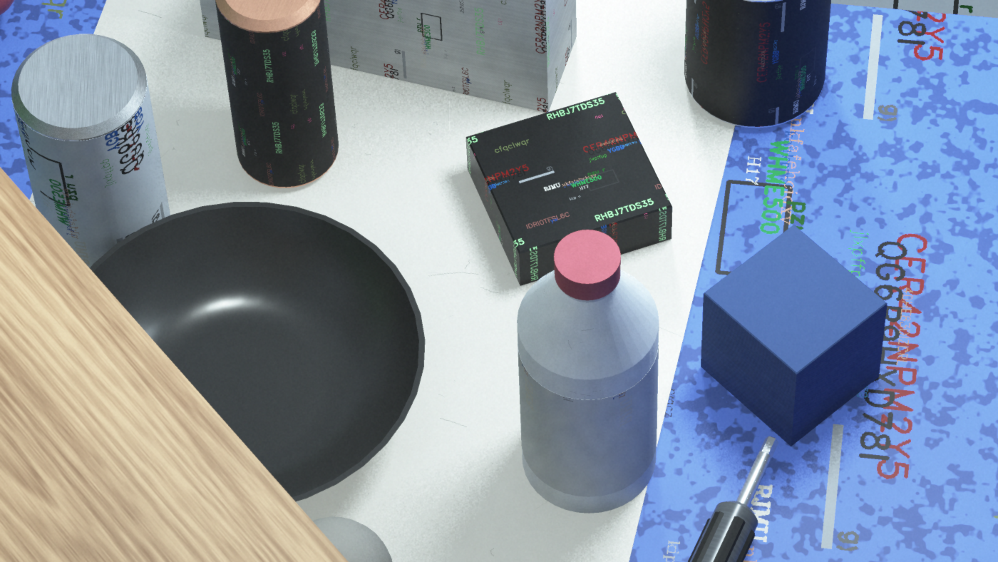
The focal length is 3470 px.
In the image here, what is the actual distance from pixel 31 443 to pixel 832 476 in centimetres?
51.2

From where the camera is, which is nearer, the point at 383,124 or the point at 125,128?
the point at 125,128

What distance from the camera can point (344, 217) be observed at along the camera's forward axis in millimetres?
1785

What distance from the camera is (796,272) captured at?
168.0 cm

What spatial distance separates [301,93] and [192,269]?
0.345 ft

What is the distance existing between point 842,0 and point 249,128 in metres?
1.071

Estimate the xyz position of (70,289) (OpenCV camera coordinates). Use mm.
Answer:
(-166, 3, 1345)

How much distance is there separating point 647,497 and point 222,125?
318 millimetres

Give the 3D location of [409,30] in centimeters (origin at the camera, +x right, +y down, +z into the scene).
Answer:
(-4.6, -13.0, 179.9)

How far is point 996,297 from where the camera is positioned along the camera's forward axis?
1.747m

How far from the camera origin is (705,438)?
1703mm

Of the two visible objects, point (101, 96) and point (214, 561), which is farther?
point (101, 96)

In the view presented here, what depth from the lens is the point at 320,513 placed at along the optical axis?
168.2 cm

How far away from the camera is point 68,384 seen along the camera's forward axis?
1.319m

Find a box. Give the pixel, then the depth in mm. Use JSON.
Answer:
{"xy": [567, 183], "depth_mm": 1758}

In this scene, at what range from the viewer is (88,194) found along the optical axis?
5.591 feet

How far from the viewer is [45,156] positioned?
1.687m

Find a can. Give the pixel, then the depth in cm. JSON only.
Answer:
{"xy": [90, 141], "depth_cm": 167.1}

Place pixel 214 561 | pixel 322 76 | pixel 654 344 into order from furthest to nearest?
pixel 322 76 > pixel 654 344 > pixel 214 561
